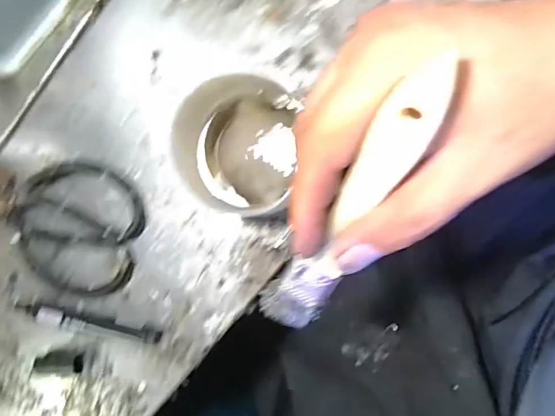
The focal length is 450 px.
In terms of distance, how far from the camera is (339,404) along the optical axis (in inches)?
20.89

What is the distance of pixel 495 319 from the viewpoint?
0.424 m

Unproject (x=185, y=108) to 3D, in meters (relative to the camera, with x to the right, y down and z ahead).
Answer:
(-0.057, -0.061, 0.281)

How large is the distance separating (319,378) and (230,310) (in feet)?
0.812

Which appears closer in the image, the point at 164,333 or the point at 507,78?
the point at 507,78

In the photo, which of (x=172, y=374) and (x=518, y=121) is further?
(x=172, y=374)

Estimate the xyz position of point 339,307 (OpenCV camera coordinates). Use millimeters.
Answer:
(72, 117, 529)

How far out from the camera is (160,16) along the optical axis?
348mm

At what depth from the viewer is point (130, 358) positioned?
1.167ft

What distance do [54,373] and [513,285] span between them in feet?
1.342

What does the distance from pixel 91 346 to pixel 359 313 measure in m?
0.293

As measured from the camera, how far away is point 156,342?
1.136ft

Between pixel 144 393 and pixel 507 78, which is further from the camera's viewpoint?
pixel 144 393

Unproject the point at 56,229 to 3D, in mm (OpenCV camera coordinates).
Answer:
(-174, 17, 353)

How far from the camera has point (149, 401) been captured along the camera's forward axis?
357 millimetres

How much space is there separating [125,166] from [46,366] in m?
0.177

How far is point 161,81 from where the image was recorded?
0.350 m

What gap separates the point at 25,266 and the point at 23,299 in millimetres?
28

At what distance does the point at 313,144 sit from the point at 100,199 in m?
0.246

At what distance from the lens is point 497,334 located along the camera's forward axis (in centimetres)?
42.0

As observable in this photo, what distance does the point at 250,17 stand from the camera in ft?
1.106
